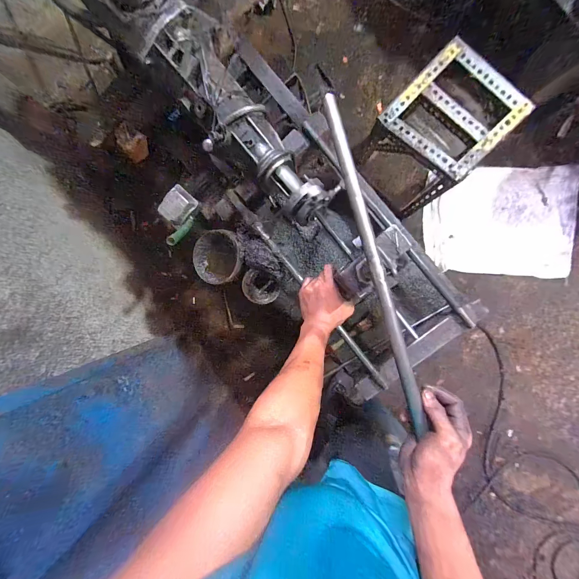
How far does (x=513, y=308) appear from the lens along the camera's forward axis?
3.820ft

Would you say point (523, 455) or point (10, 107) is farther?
point (523, 455)

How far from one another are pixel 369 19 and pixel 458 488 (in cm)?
213.5

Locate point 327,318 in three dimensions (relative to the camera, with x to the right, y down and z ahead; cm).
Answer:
(7.0, 5.4, 51.6)

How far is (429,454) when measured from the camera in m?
0.33

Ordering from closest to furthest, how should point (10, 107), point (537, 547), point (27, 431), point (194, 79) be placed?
point (194, 79), point (27, 431), point (10, 107), point (537, 547)

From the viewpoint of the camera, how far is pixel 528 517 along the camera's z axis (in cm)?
121.2

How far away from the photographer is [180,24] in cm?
49.4

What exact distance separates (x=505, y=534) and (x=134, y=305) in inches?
74.76

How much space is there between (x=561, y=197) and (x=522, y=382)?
771mm

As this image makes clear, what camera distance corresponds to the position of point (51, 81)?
1.29 meters

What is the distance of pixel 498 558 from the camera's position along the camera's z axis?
1209mm

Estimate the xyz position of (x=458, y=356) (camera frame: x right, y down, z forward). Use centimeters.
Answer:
(74.5, 29.6, 122.1)

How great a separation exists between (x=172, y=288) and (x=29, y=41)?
116.2cm

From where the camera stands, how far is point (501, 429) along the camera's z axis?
1.21m

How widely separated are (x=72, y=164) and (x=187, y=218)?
0.96m

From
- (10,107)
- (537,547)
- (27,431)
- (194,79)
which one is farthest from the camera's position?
(537,547)

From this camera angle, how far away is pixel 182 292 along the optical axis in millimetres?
1376

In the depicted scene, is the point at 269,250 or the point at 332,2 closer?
the point at 269,250

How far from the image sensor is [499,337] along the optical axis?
3.888ft

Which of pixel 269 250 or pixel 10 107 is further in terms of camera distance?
pixel 10 107

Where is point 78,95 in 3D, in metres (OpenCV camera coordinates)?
(-1.031, -0.945, 1.352)

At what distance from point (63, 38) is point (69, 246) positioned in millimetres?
929
